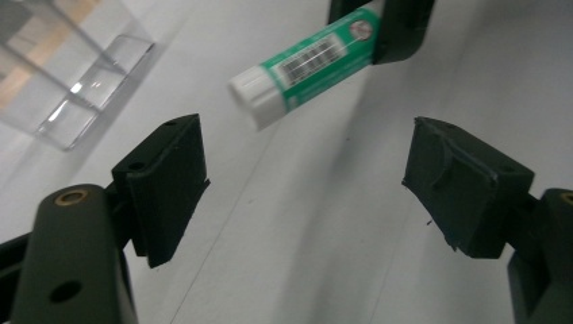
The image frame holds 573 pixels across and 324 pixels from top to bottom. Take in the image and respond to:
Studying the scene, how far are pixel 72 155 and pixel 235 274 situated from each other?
18.1 centimetres

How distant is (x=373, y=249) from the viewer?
14.7 cm

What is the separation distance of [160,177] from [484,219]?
86 millimetres

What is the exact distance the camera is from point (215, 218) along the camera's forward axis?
179 millimetres

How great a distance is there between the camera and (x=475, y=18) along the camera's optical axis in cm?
19.0

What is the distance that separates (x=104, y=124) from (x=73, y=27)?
0.245ft

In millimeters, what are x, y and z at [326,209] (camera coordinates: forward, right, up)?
(162, 22, -26)

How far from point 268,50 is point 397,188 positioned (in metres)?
0.14

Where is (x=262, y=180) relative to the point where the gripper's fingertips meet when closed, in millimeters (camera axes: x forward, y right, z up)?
(74, -19, -16)

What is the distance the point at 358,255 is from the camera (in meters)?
0.15

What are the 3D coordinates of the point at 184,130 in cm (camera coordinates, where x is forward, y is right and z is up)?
(9.6, -3.4, 1.1)

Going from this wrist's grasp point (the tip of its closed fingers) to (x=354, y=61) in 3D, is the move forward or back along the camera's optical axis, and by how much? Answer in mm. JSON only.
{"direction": "forward", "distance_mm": 20}

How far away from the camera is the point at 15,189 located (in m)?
0.24

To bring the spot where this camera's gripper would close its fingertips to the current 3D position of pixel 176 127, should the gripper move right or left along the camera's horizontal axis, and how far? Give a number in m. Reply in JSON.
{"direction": "left", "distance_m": 0.041}

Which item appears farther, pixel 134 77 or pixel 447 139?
pixel 134 77

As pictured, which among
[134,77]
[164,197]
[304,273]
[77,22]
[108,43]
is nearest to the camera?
[164,197]

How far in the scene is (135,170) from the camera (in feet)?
0.24

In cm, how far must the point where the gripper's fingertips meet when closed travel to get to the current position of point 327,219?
6.6

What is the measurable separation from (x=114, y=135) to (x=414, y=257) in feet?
0.76

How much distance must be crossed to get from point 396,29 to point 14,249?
14.3cm

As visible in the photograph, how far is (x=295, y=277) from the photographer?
15.2cm

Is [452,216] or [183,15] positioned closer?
[452,216]

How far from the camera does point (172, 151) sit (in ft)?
0.28

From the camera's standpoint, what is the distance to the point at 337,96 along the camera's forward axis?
7.59 inches

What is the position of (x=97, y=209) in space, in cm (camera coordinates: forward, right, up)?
(6.8, -4.4, -1.1)

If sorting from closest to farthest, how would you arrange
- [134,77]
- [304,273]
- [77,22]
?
[304,273], [77,22], [134,77]
